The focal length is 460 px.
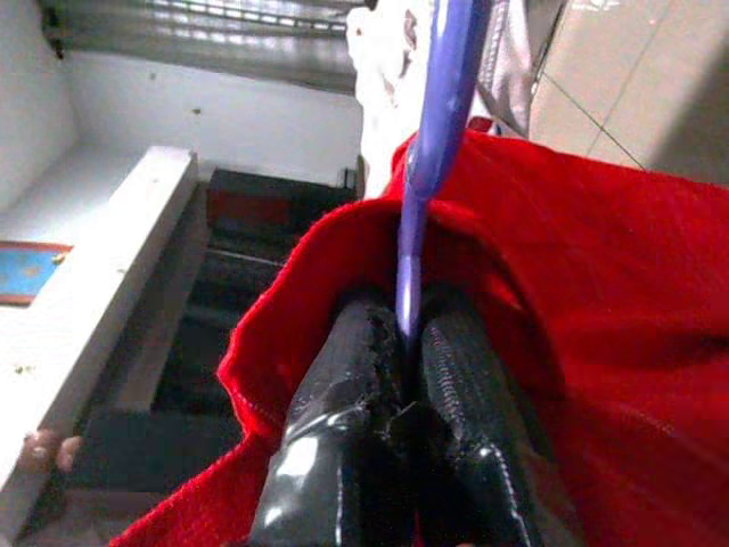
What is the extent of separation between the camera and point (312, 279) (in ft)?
0.290

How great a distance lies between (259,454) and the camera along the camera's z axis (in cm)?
8.4

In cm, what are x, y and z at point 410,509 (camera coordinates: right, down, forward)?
(0.6, 3.0, 5.7)

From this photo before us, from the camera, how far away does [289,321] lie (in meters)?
0.087

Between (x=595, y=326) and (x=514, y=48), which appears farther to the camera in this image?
(x=514, y=48)

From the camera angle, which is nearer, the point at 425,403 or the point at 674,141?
the point at 425,403

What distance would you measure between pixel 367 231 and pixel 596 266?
7.2cm

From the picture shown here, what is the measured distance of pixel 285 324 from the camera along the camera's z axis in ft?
0.286

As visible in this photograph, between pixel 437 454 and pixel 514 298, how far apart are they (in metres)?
0.048

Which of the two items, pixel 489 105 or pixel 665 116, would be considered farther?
pixel 665 116

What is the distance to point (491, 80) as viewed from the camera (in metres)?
0.478

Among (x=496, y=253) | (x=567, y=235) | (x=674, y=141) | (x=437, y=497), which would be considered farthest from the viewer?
(x=674, y=141)

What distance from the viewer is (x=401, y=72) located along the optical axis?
581mm

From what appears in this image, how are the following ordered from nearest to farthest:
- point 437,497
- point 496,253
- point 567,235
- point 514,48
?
point 437,497 → point 496,253 → point 567,235 → point 514,48

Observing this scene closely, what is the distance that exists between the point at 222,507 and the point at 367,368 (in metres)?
0.039

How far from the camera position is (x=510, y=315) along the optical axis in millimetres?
98

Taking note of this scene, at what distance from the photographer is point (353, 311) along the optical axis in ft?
0.263

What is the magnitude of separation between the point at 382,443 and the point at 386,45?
607 mm

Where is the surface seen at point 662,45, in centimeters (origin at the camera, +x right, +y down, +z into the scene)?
(63.8, -47.7, 97.9)

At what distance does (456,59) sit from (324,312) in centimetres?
5.1

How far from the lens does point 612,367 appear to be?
11.4 cm

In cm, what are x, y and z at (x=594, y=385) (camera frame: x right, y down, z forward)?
(5.5, 2.8, 11.0)

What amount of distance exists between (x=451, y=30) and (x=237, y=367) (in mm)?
66
